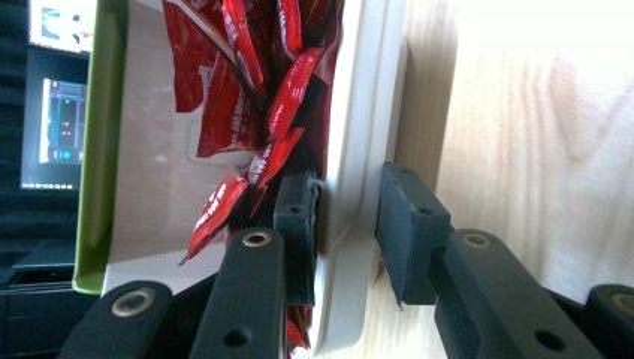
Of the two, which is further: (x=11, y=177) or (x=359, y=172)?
(x=11, y=177)

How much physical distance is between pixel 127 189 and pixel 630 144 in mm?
196

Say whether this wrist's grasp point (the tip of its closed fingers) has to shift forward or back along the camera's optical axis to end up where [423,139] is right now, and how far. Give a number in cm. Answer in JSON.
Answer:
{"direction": "forward", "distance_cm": 2.7}

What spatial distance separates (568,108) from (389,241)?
6.5cm

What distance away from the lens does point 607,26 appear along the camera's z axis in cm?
8.5

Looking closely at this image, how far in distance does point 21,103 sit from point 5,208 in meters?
0.551

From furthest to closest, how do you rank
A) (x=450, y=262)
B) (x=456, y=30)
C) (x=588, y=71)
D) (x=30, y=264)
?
(x=30, y=264), (x=456, y=30), (x=588, y=71), (x=450, y=262)

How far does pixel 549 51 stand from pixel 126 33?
177 mm

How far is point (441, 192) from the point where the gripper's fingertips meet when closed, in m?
0.044

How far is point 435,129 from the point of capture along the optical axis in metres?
0.135

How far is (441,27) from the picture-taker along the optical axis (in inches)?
5.29

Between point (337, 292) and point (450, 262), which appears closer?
point (450, 262)

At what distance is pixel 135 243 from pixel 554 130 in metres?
0.189

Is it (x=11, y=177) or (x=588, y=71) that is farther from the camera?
(x=11, y=177)

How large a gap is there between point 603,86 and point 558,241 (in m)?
0.044

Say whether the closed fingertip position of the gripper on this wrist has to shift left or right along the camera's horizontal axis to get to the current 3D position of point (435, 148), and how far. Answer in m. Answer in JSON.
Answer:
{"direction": "right", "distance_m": 0.040}

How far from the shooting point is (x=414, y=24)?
0.487 feet

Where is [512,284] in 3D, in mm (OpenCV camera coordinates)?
(34, 18, 57)

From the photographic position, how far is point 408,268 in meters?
0.075

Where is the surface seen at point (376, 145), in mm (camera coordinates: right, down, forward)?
(17, -10, 92)

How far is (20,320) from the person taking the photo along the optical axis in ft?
3.671

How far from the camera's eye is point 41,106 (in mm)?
1394

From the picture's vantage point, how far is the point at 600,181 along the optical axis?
85mm

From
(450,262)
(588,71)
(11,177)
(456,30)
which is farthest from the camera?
(11,177)

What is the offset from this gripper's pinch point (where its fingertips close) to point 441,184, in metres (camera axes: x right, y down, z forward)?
(0.041, -0.005, 0.017)

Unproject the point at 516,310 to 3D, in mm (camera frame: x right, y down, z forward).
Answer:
(32, 21, 51)

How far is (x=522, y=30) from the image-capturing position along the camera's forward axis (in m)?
0.105
